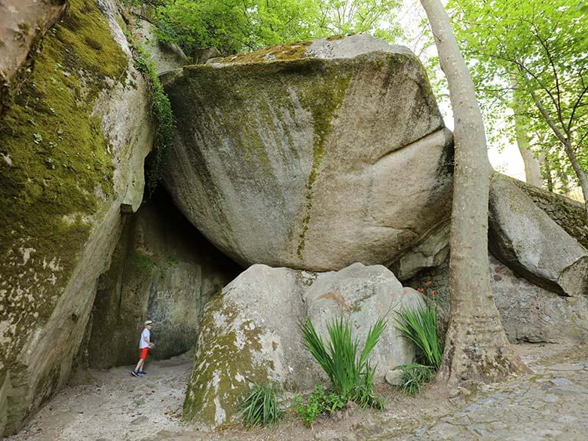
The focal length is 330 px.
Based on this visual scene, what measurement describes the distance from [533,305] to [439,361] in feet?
8.52

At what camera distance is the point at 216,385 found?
3.36 m

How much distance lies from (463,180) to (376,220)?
139 centimetres

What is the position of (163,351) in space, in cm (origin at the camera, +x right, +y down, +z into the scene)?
(-216, 217, 552)

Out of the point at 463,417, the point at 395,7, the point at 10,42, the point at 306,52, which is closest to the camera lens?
the point at 10,42

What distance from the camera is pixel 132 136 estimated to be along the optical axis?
159 inches

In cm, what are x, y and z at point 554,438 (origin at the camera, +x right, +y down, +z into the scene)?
(189, 158, 228)

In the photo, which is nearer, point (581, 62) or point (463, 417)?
point (463, 417)

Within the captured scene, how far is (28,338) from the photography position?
2.81 m

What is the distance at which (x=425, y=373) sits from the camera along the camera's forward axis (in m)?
3.64

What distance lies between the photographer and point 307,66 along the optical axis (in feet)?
13.9

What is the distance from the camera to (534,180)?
9908 mm

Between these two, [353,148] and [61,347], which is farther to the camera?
[353,148]

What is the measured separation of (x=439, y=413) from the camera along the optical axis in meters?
3.04

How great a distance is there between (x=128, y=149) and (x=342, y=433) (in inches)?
149

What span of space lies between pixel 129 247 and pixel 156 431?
317 centimetres

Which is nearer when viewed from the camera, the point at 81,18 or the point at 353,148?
the point at 81,18

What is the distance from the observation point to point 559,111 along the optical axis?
593 cm

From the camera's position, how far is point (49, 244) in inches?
115

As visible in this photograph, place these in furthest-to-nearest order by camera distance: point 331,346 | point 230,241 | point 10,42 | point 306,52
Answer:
point 230,241
point 306,52
point 331,346
point 10,42

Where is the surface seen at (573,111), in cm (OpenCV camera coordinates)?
(511, -198, 574)

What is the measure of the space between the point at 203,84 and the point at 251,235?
7.57ft

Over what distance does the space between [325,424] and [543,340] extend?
4058 millimetres
